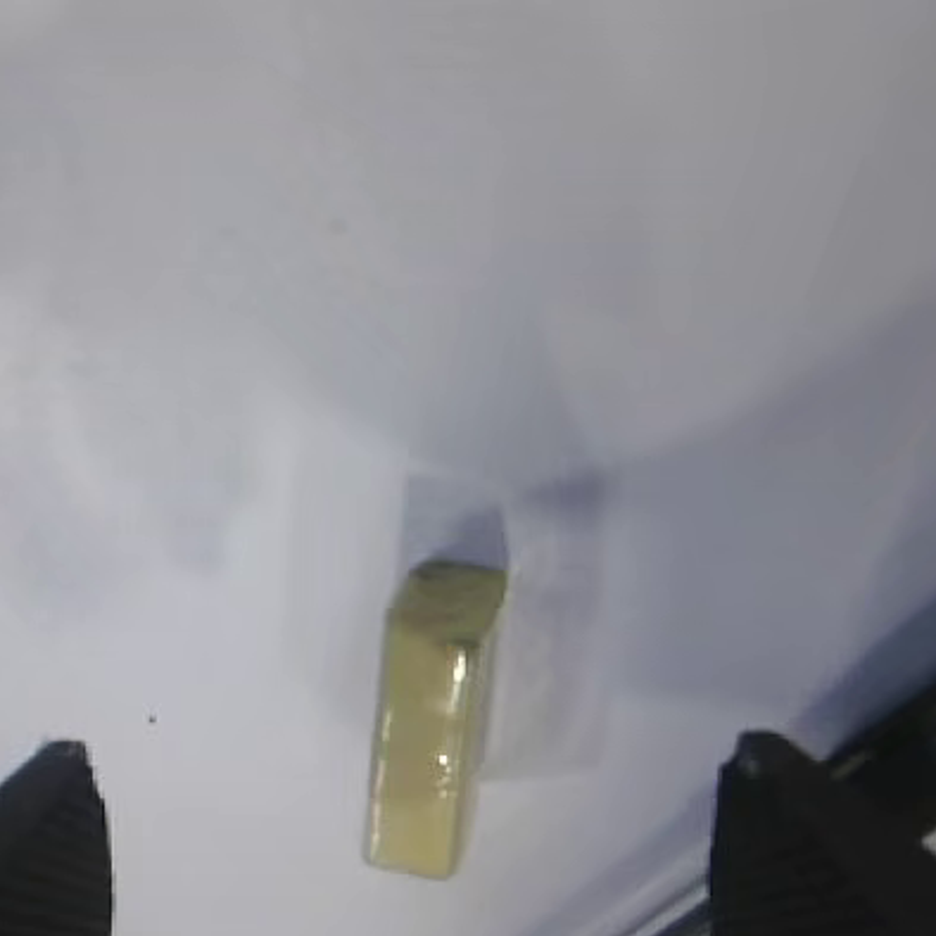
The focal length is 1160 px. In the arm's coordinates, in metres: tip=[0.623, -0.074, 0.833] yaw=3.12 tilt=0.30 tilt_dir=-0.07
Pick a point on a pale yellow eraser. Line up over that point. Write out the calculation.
Pale yellow eraser: at (438, 642)
Where the gripper would land: (433, 706)
Offset right in the picture ≈ 0.001 m
Offset up in the picture ≈ 0.008 m
Picture right, in the arm's axes = (cos(yaw), sin(yaw)) = (cos(3.12), sin(3.12)) = (-1.000, 0.022)
Picture up, in the arm's axes = (-sin(yaw), cos(yaw)) = (-0.022, -1.000)
Move = offset right × picture right + offset up × picture up = 0.001 × (-1.000, 0.022) + 0.008 × (-0.022, -1.000) = (-0.001, -0.008) m
New position = tip + move = (0.623, -0.074) + (-0.001, -0.008) = (0.622, -0.082) m
Length of the move = √((-0.001)² + (-0.008)²) = 0.008 m
Already lined up (within 0.02 m)? 0.008 < 0.02, so yes
